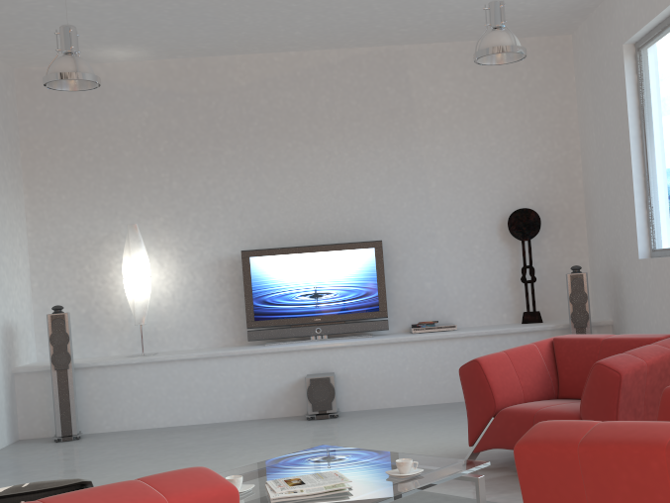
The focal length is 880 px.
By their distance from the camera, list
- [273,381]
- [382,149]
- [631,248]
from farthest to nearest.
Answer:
[382,149]
[273,381]
[631,248]

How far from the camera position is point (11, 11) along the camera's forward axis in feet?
23.3

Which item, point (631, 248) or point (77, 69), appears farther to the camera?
point (631, 248)

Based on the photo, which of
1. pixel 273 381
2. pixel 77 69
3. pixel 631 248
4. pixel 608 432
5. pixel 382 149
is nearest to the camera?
pixel 608 432

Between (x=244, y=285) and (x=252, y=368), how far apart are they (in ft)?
2.77

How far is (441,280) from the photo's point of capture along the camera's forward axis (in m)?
8.70

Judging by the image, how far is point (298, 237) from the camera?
28.7ft

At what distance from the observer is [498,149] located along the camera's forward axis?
874cm

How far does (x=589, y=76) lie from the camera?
827 cm

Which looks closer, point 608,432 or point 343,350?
point 608,432

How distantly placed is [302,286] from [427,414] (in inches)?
71.3

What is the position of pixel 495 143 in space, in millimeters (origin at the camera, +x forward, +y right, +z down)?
(8740, 1607, -1086)

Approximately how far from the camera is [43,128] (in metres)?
8.79

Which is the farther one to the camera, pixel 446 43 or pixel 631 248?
pixel 446 43

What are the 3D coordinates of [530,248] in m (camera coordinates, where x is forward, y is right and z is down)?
(8.47, 1.91, -0.03)

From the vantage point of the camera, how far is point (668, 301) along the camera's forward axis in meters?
6.59

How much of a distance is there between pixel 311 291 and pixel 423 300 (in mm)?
1132

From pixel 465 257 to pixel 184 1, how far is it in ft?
11.8

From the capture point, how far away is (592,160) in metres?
8.35

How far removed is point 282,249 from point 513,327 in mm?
2318

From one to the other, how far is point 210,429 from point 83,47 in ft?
11.9

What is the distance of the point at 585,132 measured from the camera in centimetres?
852

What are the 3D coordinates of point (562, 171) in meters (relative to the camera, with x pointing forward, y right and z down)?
(8.73, 2.29, -0.80)
